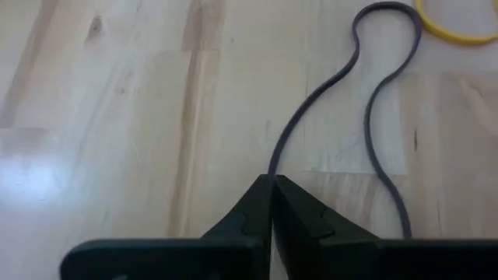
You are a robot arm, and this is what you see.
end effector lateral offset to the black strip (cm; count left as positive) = -0.8
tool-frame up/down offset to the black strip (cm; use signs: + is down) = -2.1
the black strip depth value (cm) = 12.0
